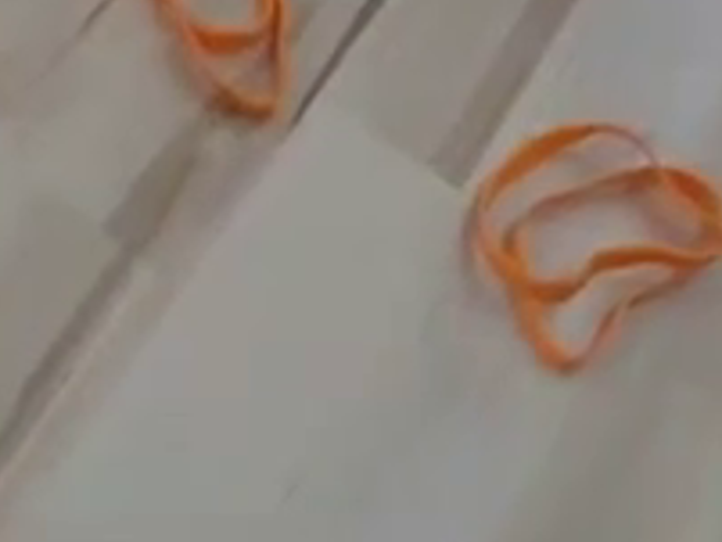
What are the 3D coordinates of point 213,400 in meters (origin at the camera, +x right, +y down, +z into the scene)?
(-0.034, 0.030, 0.262)

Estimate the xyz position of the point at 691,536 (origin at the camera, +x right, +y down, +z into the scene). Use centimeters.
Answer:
(7.9, 6.4, 28.2)

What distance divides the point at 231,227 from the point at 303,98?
42 millimetres

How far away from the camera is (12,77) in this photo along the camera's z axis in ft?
0.92

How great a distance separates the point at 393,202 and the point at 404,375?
4.5cm

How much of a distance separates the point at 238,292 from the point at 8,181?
5.9cm

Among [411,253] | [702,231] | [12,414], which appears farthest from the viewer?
[702,231]

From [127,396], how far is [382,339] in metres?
0.06

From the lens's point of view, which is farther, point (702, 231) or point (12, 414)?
point (702, 231)

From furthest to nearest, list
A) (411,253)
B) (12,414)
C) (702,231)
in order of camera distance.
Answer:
(702,231)
(411,253)
(12,414)

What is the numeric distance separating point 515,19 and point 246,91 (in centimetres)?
8.1

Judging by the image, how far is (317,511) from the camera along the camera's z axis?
25.9cm

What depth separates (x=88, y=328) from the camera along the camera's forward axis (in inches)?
10.26

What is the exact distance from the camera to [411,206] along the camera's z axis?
298mm

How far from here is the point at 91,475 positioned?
0.25 m

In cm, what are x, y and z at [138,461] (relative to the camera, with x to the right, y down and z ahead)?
(-4.9, 4.2, 25.2)

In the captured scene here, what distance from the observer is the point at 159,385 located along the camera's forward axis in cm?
26.0

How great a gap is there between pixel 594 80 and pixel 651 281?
0.06m

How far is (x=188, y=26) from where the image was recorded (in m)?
0.30

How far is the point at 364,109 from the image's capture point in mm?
305

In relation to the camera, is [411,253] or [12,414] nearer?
[12,414]

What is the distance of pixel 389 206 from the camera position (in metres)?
0.30
